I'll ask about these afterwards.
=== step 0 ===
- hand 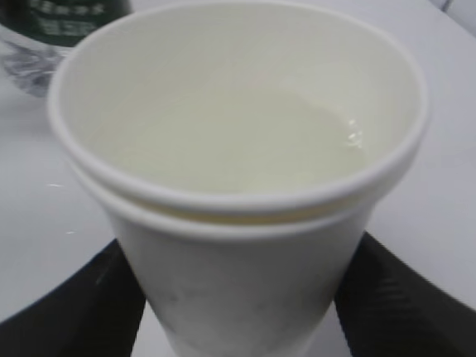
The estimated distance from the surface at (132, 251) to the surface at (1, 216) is 14cm.
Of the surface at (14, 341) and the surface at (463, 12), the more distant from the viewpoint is the surface at (463, 12).
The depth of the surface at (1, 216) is 19cm.
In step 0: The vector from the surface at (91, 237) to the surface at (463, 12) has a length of 44cm.
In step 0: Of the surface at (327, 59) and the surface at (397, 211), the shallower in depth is the surface at (327, 59).
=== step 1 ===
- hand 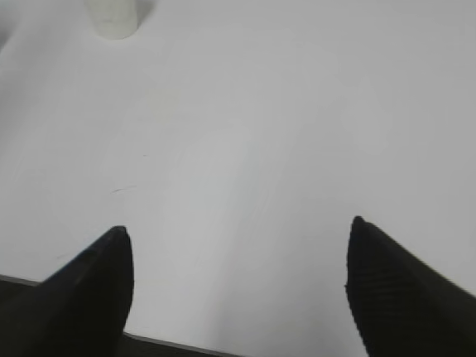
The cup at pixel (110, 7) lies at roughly 43cm from the camera.
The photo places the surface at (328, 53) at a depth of 49cm.
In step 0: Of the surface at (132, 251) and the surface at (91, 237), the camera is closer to the surface at (132, 251).
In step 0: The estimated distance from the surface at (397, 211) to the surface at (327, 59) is 15cm.
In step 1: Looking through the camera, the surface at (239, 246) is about 35cm away.
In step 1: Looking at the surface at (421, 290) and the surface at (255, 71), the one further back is the surface at (255, 71).
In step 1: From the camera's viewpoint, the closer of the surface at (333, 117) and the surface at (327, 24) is the surface at (333, 117).
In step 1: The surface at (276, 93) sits 45cm from the camera.
